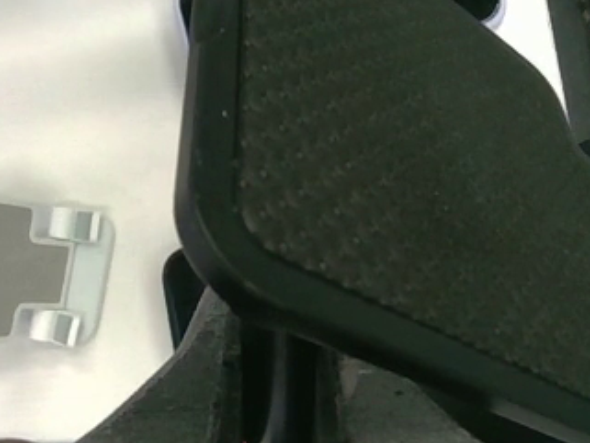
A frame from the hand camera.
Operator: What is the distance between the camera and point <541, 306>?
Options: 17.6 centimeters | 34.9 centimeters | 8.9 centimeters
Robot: 8.9 centimeters
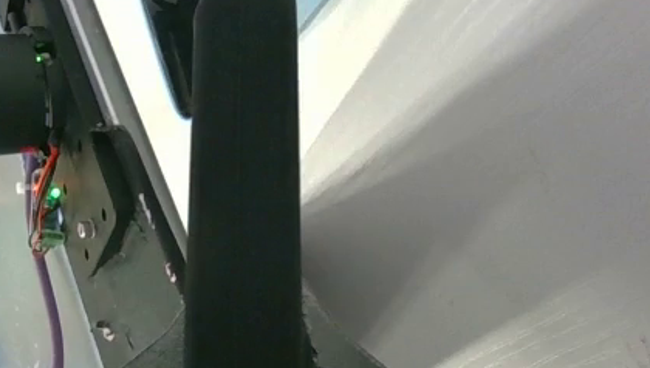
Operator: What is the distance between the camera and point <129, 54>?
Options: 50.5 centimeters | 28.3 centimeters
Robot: 28.3 centimeters
